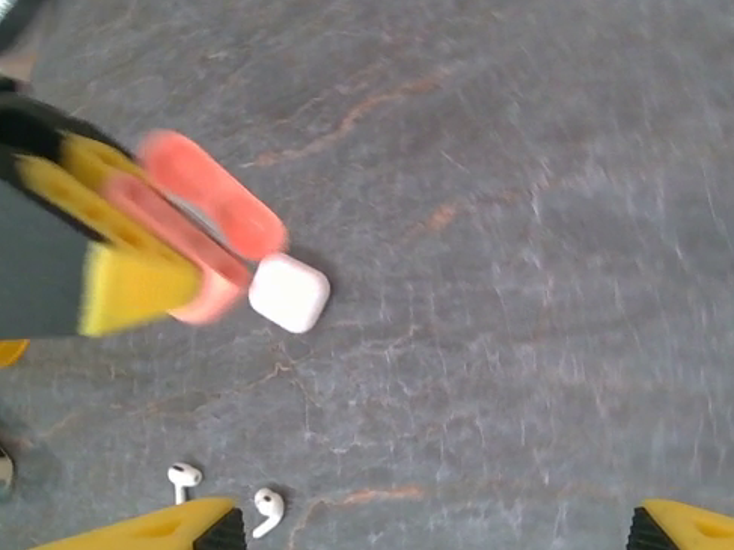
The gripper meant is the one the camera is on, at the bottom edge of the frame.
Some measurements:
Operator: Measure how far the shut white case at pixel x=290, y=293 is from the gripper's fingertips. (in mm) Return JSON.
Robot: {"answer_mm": 314}
